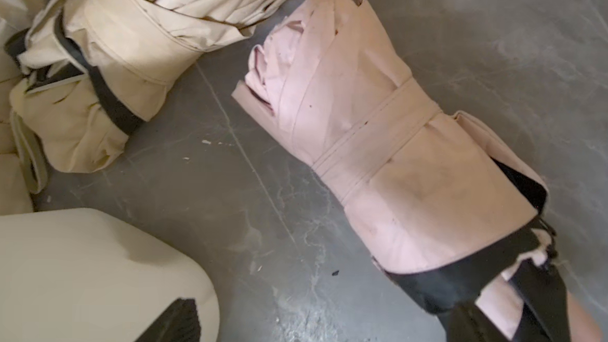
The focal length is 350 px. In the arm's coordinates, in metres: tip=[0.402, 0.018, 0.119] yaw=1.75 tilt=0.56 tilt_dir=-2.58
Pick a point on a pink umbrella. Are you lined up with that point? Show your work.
Pink umbrella: at (395, 173)
Going straight down, the gripper lands at: (360, 224)
Gap right in the image ≈ 0.020 m
Gap up in the image ≈ 0.033 m
Image right, in the arm's axes = (cos(yaw), sin(yaw)) = (cos(1.75), sin(1.75)) = (-0.178, 0.984)
Image up, in the arm's axes = (-sin(yaw), cos(yaw)) = (-0.984, -0.178)
Move = gap right × image right + gap up × image up = 0.020 × (-0.178, 0.984) + 0.033 × (-0.984, -0.178) = (-0.036, 0.014) m
Goal = tip + move = (0.402, 0.018) + (-0.036, 0.014) = (0.366, 0.032) m
Length of the move = √((-0.036)² + 0.014²) = 0.039 m
Lined up (within 0.02 m)? 0.039 ≥ 0.02, so no
